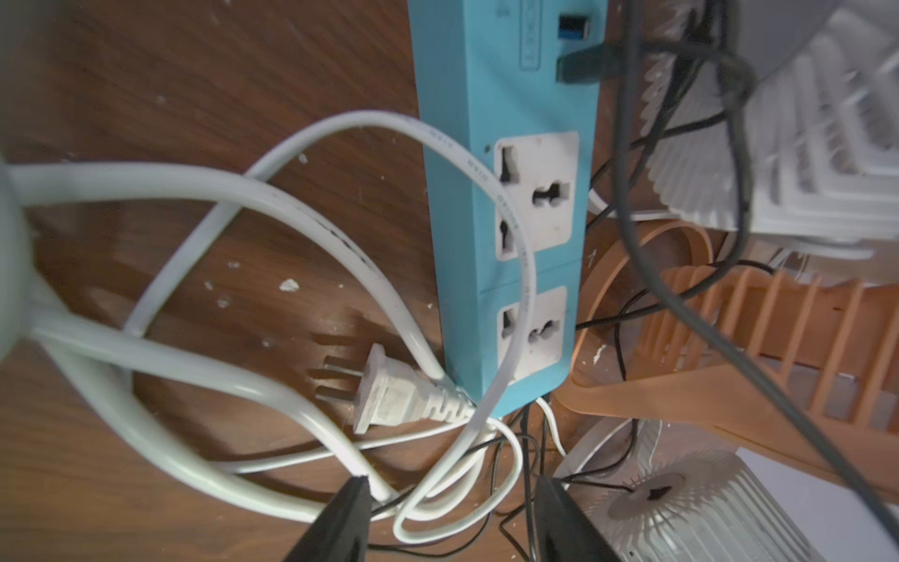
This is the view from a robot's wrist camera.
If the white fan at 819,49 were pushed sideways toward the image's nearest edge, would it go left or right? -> right
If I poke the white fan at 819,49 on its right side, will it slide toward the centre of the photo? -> yes
